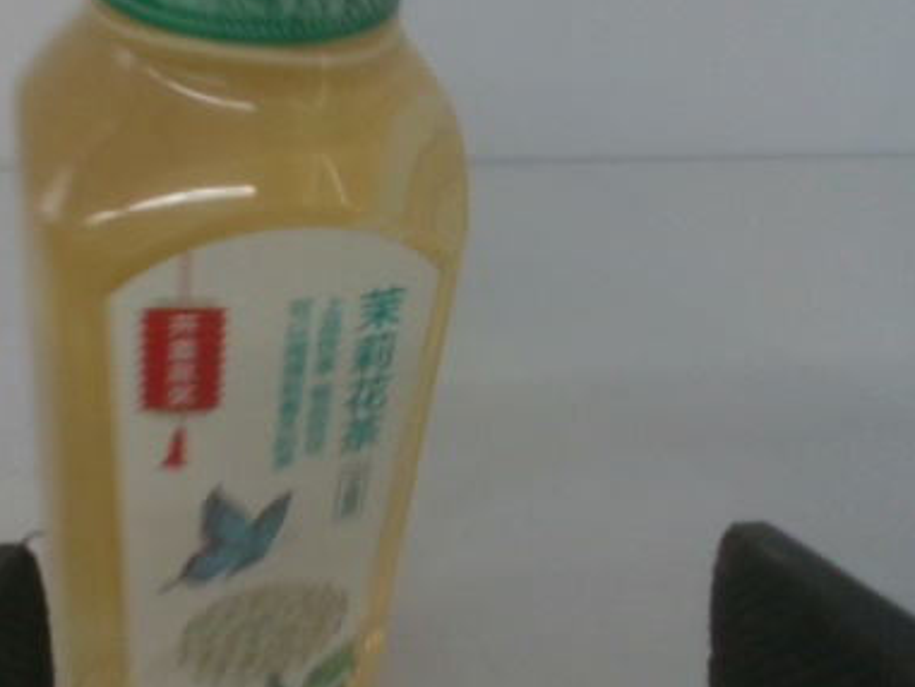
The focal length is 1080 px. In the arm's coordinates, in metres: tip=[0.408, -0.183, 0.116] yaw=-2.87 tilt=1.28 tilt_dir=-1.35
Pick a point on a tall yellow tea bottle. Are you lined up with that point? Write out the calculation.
Tall yellow tea bottle: at (246, 385)
Where the gripper would land, going straight down: below the picture
Offset right in the picture: about -0.018 m
Offset up in the picture: about 0.034 m
Picture right, in the arm's axes = (cos(yaw), sin(yaw)) = (cos(-2.87), sin(-2.87)) = (-0.963, -0.268)
Picture up, in the arm's axes = (-sin(yaw), cos(yaw)) = (0.268, -0.963)
Move = offset right * picture right + offset up * picture up = -0.018 * (-0.963, -0.268) + 0.034 * (0.268, -0.963) = (0.026, -0.028) m
New position = tip + move = (0.408, -0.183) + (0.026, -0.028) = (0.434, -0.211) m
Length of the move = sqrt(0.026^2 + (-0.028)^2) = 0.038 m
Lined up (within 0.02 m)? 0.038 >= 0.02, so no
